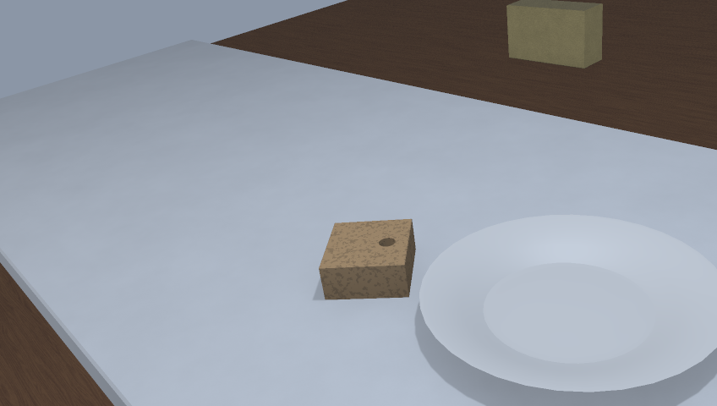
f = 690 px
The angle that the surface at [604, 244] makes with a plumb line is 66 deg.
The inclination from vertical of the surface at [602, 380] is 66 deg.
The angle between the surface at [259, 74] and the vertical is 90 deg.
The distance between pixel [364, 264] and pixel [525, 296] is 4 inches.
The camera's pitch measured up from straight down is 63 deg.
